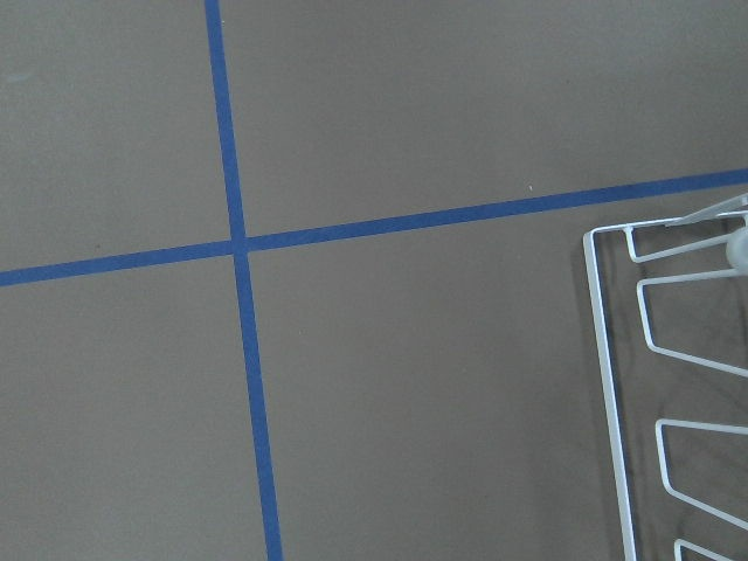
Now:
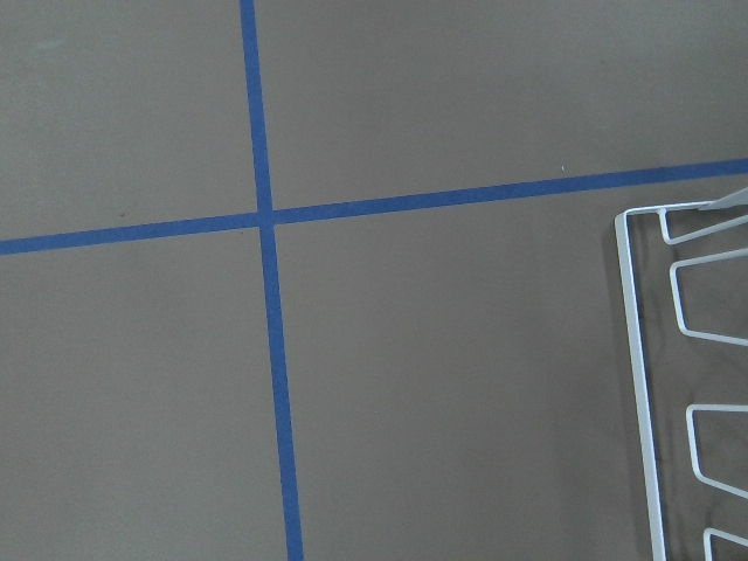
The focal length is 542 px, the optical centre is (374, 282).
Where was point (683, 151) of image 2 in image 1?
[649, 168]
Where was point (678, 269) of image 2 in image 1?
[645, 286]
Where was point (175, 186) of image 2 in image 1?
[149, 216]
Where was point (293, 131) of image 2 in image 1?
[264, 158]
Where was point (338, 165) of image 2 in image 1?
[309, 191]
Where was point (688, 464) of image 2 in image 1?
[659, 478]
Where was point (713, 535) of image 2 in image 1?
[683, 547]
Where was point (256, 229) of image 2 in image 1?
[230, 257]
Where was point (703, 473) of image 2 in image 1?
[673, 487]
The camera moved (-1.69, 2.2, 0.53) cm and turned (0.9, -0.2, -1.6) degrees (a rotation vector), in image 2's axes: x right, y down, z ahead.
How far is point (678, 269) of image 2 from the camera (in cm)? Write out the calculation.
Same point in image 1: (645, 286)
Lens distortion: small
With the camera's turn undone = (645, 286) rotated by (-0.9, 0.2, 1.6) degrees = (647, 302)
Parallax in y = 302 - 269 = 33 px
Pixels from centre = 302 - 282 = 20 px
Depth = (focal length × move down - pixels from centre × move ahead) / parallax = (542 × 2.2 - 20 × 0.53) / 33 = (1192.4 - 10.6) / 33 = 1181.8 / 33 = 35.8 cm
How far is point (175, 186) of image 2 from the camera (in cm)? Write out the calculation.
Same point in image 1: (149, 216)
Lens distortion: small
With the camera's turn undone = (149, 216) rotated by (-0.9, 0.2, 1.6) degrees = (153, 219)
Parallax in y = 219 - 186 = 33 px
Pixels from centre = 219 - 282 = -63 px
Depth = (focal length × move down - pixels from centre × move ahead) / parallax = (542 × 2.2 - (-63) × 0.53) / 33 = (1192.4 - (-33.39)) / 33 = 1225.79 / 33 = 37.1 cm
